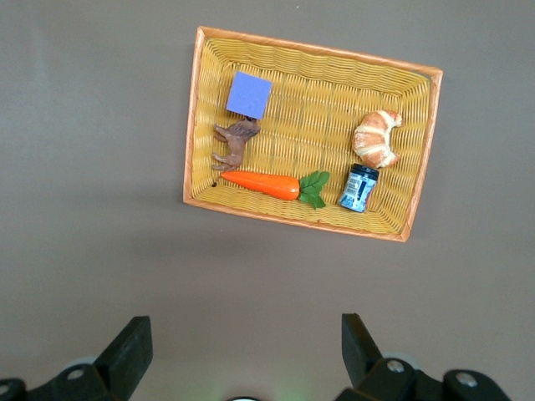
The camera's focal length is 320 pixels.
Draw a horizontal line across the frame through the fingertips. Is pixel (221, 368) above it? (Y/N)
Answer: N
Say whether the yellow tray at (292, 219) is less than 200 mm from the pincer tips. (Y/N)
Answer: N
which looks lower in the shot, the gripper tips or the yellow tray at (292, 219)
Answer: the gripper tips
